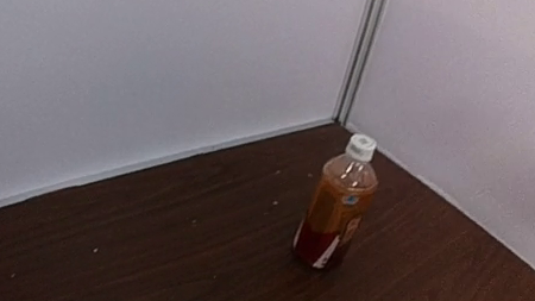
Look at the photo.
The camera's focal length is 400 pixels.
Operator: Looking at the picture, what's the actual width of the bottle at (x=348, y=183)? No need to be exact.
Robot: 7 centimeters
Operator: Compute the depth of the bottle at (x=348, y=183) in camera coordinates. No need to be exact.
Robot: 45 centimeters
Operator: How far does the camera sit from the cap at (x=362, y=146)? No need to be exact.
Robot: 43 centimeters
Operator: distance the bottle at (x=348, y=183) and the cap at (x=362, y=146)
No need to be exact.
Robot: 5 centimeters
